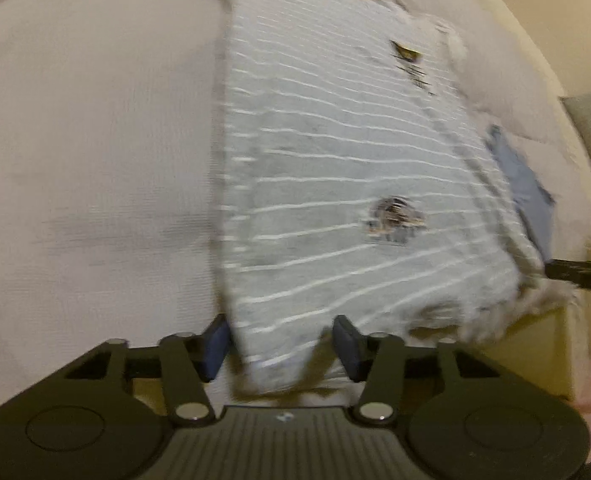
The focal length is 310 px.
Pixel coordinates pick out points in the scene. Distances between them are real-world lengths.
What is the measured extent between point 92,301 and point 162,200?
0.064 m

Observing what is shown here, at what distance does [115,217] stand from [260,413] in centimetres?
12.6

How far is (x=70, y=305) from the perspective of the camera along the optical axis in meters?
0.117

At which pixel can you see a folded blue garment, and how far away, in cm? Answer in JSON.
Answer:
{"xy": [526, 188], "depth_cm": 48.8}

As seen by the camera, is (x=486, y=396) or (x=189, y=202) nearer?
(x=486, y=396)

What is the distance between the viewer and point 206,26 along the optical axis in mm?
212

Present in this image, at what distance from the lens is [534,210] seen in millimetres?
474

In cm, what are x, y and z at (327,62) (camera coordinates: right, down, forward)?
(3.1, -17.1, 26.7)

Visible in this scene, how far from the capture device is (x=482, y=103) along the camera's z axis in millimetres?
516

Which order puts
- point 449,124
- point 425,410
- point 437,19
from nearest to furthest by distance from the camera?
point 425,410 < point 449,124 < point 437,19

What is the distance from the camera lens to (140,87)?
0.548 ft

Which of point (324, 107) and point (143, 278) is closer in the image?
point (143, 278)

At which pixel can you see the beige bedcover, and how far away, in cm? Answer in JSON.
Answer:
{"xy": [80, 167], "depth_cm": 13.7}

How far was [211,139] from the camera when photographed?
0.180 metres

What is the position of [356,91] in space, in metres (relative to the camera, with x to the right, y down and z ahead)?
(0.058, -0.142, 0.271)

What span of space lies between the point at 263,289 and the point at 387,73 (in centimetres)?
31.7

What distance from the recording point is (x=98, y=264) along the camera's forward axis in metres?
0.130

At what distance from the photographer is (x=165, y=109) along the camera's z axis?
0.564 ft

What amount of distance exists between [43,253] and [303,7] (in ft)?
1.191
